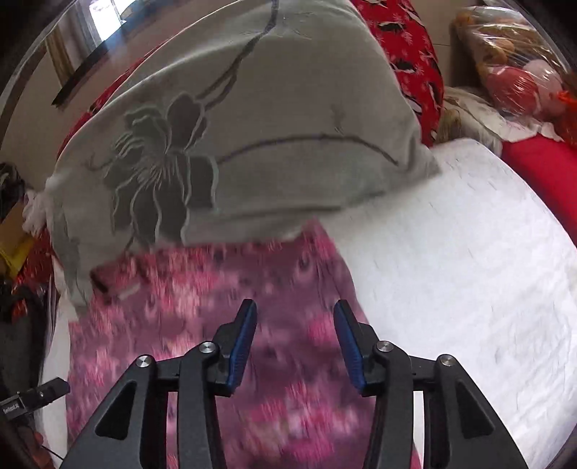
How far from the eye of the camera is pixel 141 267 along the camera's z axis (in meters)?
0.21

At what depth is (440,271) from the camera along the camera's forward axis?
15.2cm

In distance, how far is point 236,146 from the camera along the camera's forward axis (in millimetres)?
182

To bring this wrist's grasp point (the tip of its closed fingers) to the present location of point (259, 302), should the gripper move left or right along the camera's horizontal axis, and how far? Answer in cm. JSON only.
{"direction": "left", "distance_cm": 2.7}

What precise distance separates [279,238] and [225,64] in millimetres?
181

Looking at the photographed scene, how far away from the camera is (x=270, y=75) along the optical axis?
153 millimetres

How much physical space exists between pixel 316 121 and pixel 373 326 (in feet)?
0.58

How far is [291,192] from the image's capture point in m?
0.20

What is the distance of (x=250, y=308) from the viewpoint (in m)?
0.11

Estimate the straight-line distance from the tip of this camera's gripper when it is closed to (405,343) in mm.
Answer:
85

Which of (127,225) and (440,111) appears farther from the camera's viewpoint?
(440,111)

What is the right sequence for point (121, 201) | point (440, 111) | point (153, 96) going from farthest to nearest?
point (440, 111) > point (121, 201) > point (153, 96)

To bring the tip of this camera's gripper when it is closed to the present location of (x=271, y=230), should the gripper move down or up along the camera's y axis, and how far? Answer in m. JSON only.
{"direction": "up", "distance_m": 0.052}

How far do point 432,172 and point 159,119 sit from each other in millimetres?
310

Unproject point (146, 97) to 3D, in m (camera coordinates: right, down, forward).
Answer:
(-0.152, -0.155, 0.154)

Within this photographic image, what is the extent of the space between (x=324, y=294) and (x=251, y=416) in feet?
0.35

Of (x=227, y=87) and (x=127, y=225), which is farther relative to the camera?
(x=127, y=225)

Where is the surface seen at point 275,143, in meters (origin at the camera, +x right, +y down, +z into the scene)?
(-0.015, -0.091, 0.182)

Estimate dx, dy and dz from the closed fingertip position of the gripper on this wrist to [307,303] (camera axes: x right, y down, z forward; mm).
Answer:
(11, 7, 36)

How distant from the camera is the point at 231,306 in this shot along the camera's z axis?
17.4cm

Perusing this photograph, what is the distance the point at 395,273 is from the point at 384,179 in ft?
0.34

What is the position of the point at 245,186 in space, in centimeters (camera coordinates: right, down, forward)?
(-4.4, -5.5, 19.8)

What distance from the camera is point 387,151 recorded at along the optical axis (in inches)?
7.62

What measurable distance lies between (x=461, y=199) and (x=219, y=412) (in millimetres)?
303

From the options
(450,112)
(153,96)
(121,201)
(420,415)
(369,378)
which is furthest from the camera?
(450,112)

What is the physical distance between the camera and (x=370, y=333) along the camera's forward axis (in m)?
0.09

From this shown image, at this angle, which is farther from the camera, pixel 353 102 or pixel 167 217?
pixel 167 217
